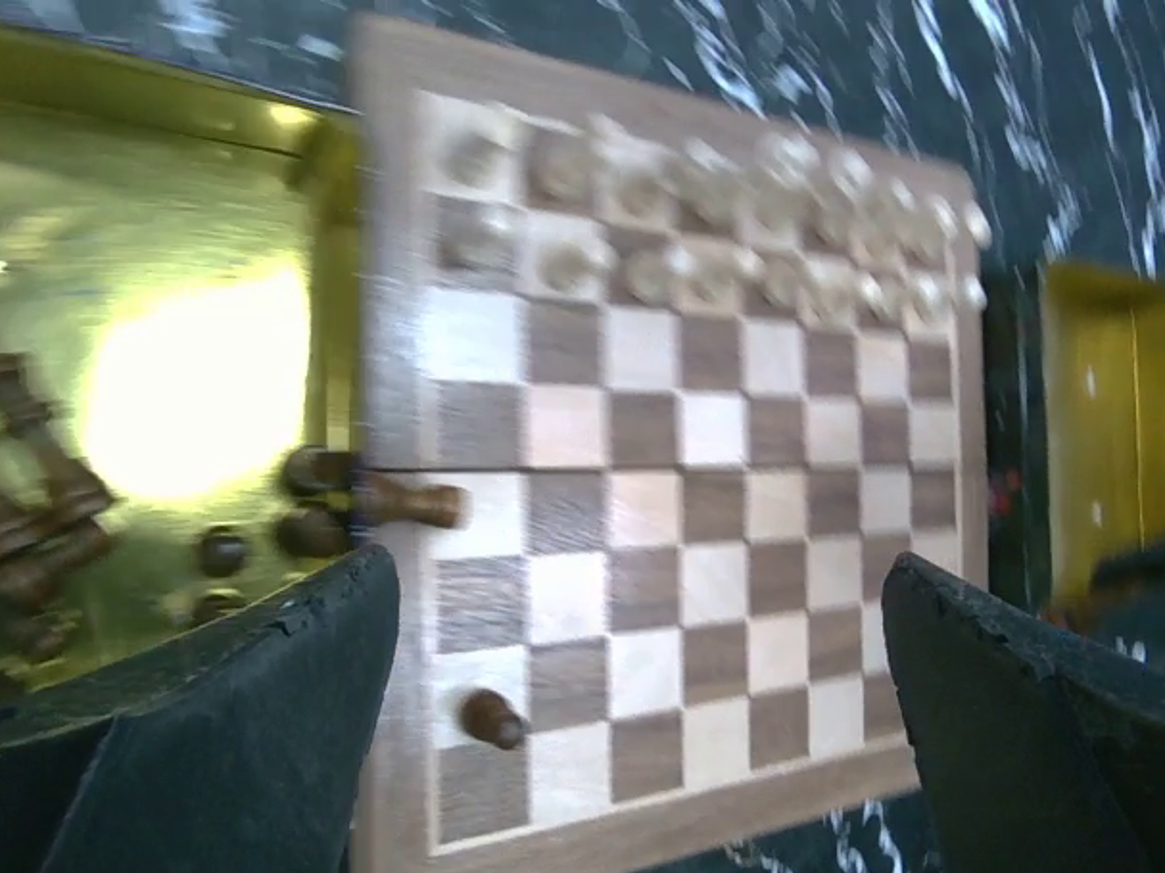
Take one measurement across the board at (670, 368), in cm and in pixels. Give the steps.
Physical size ≈ 28.4 cm
Edge pixels: (670, 93), (670, 858)
Apparent size = 858 - 93 = 765 px
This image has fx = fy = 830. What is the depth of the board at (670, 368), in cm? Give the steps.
Distance from the camera = focal length · physical size / apparent size = 830 · 28.4 / 765 = 30.8 cm
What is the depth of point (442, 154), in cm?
26.5
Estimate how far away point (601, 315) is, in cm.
29.2
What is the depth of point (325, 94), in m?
0.270
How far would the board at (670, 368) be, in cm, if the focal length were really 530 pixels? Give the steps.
Distance from the camera = focal length · physical size / apparent size = 530 · 28.4 / 765 = 19.7 cm
